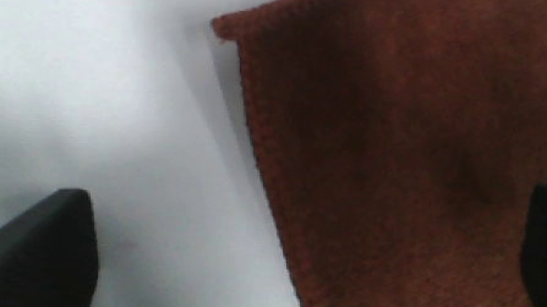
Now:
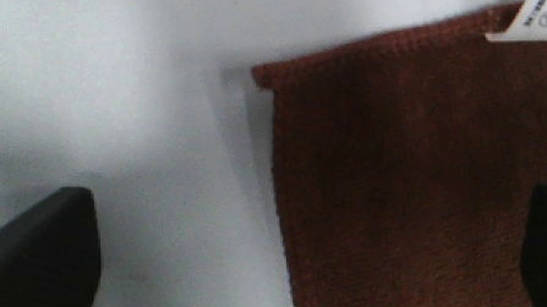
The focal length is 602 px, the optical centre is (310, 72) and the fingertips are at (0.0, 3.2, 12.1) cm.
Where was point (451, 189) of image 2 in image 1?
[432, 124]
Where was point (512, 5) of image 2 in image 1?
out of view
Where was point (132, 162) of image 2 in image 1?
[122, 150]
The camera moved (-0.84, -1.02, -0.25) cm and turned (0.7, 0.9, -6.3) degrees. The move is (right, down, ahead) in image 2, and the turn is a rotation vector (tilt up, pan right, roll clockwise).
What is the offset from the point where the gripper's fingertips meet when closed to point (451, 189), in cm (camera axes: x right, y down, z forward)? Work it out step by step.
Same point in image 1: (432, 124)
Lens distortion: small
Without the rotation = (432, 124) rotated by (-0.7, -0.9, 6.3) degrees = (416, 144)
Parallax in y = 144 - 189 = -45 px
Pixels from centre = 144 - 72 = 72 px
Depth = (focal length * move down - pixels from centre * move ahead) / parallax = (602 * (-1.02) - 72 * (-0.25)) / (-45) = (-614.04 - (-18)) / (-45) = -596.04 / (-45) = 13.2 cm
Right of the camera = (x - centre x) * depth / focal length = (451 - 310) * 13.2 / 602 = 3.1 cm
Down from the camera = (y - centre y) * depth / focal length = (189 - 72) * 13.2 / 602 = 2.6 cm
Offset = (right, down, depth) - fingertips = (3.1, 2.6, 13.2) - (0.0, 3.2, 12.1) = (3.1, -0.6, 1.1) cm
Is that point where the fingertips would close? maybe
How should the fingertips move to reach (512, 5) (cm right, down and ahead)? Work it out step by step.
Same point in image 1: out of view, so can't triangulate
Estimated depth ≈ 13.4 cm
Right of the camera = (x - centre x) * depth / focal length = (512 - 310) * 13.4 / 602 = 4.5 cm
Down from the camera = (y - centre y) * depth / focal length = (5 - 72) * 13.4 / 602 = -1.5 cm
Offset = (right, down, depth) - fingertips = (4.5, -1.5, 13.4) - (0.0, 3.2, 12.1) = (4.5, -4.7, 1.3) cm
Is that point where the fingertips would close? no
